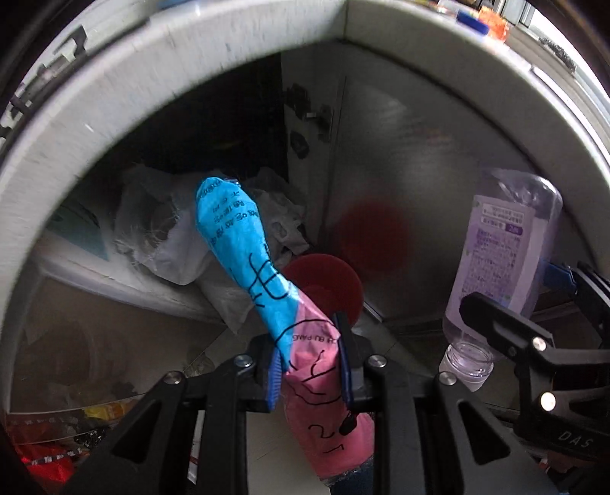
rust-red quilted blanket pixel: not in frame
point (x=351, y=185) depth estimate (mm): 351
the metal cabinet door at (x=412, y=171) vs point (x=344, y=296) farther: point (x=344, y=296)
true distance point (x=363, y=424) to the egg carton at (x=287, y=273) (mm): not visible
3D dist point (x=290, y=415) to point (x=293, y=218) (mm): 548
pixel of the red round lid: (x=327, y=286)
